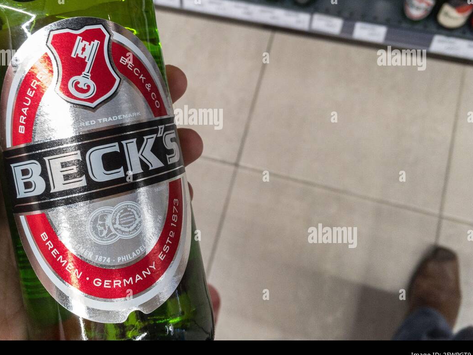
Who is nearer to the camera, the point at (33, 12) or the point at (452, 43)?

the point at (33, 12)

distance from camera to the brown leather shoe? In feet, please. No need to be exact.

Roughly 4 feet from the viewpoint.

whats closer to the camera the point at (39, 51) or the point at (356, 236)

The closer one is the point at (39, 51).

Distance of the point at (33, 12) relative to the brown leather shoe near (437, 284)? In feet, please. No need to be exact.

approx 3 feet

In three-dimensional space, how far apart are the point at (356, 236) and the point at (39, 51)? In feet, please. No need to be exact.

Roughly 3 feet in a straight line.

